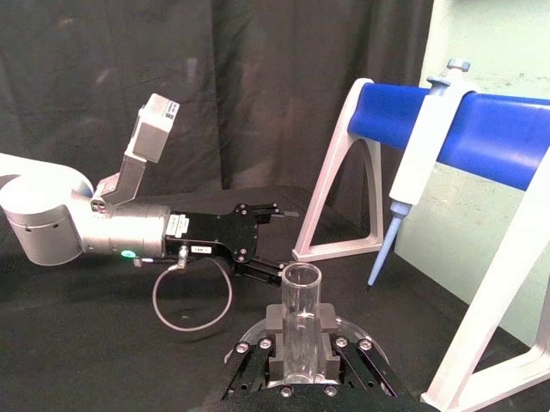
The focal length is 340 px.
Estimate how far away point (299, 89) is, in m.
0.790
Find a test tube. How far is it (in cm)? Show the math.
Pixel: (295, 295)
Endpoints: (283, 323), (319, 323)
Span in pixels = 319 - 283 = 36 px
Actual span ~ 1.5 cm
Distance from the camera = focal length * actual span / span in pixels = 340 * 1.5 / 36 = 14.2 cm
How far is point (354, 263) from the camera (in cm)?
54.4
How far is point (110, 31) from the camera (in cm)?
61.5
